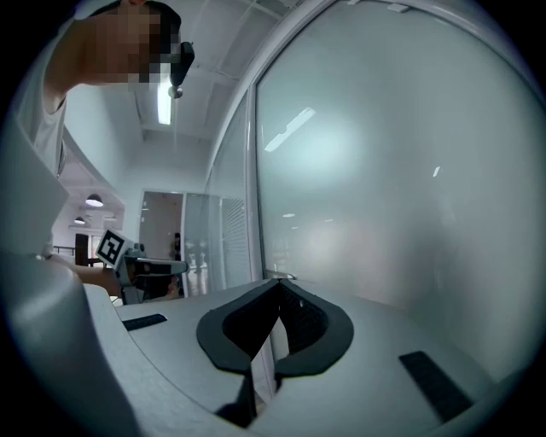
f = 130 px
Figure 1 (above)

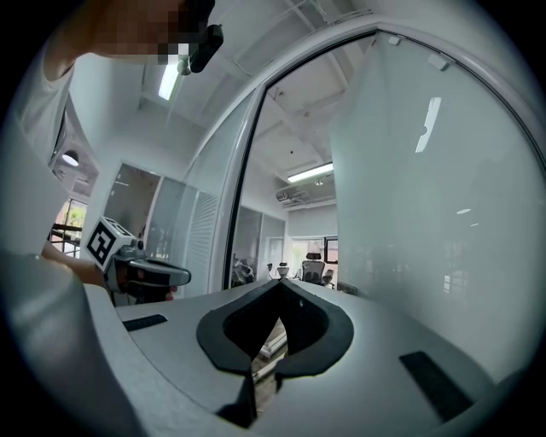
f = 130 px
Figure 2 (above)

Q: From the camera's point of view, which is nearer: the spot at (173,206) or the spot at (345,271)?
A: spot at (345,271)
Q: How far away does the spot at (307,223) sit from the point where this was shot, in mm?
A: 4488
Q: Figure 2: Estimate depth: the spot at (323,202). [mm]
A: 4103
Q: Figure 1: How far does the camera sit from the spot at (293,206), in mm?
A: 377
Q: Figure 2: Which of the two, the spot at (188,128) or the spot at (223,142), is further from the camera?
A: spot at (188,128)
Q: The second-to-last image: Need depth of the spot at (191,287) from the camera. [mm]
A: 2149
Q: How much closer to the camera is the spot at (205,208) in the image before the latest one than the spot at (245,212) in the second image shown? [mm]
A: 1305
